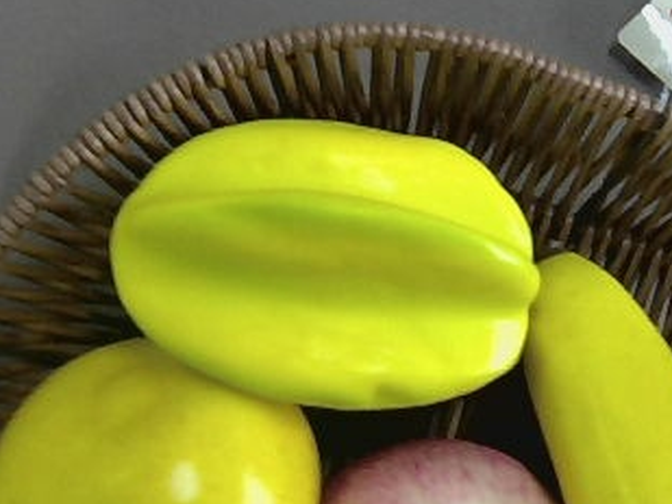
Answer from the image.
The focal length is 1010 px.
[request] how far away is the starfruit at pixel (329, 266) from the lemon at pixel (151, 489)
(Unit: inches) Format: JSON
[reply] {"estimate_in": 2.4}
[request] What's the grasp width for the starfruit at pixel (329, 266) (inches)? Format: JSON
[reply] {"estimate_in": 2.6}
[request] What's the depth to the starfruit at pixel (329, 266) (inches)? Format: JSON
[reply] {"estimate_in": 8.9}
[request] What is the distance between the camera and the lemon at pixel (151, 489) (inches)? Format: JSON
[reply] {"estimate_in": 8.4}
